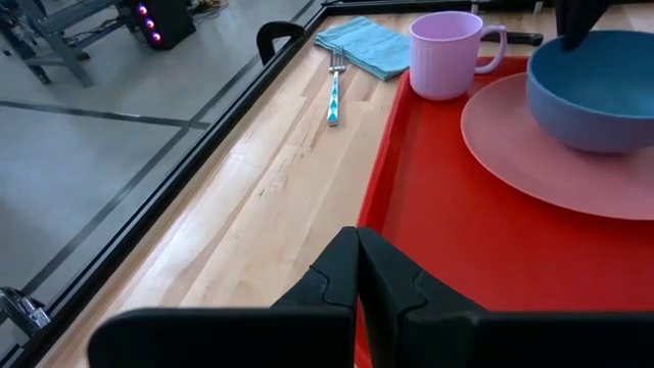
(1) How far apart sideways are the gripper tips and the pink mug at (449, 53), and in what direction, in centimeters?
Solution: right: 13.4 centimeters
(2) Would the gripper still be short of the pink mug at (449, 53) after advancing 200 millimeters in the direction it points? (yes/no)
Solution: yes
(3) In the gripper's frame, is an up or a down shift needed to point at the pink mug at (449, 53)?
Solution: up
